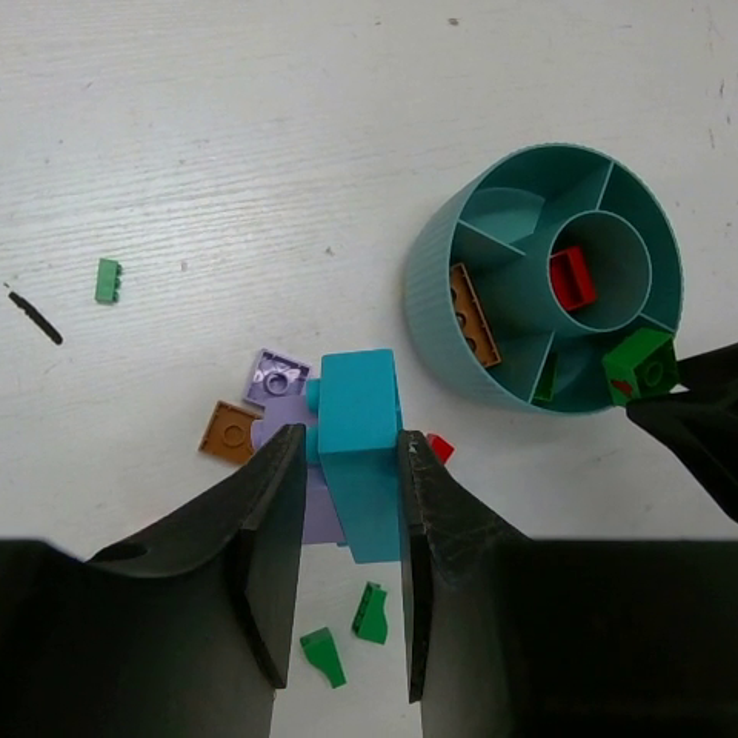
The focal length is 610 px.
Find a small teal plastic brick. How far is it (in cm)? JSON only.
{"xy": [106, 280], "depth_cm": 34.3}
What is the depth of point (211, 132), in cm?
36.8
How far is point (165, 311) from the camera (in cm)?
35.8
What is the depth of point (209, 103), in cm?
36.8
